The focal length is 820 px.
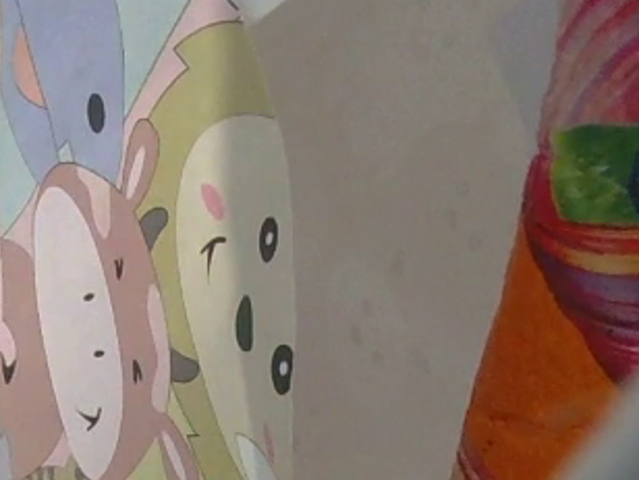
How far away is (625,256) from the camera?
91 mm

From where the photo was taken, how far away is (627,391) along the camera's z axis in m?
0.094

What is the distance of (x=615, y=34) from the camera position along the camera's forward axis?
0.089 m

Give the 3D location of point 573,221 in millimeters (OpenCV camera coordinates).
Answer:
(29, -2, 94)

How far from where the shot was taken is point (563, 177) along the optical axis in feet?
0.310

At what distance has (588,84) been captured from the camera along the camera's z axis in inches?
3.60

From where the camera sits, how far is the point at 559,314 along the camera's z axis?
9.9 centimetres

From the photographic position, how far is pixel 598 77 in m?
0.090

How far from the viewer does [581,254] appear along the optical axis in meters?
0.094

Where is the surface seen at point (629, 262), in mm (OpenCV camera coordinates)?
(34, 3, 91)

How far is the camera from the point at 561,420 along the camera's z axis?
0.100 m

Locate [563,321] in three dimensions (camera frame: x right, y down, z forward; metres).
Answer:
(0.029, 0.010, 0.098)
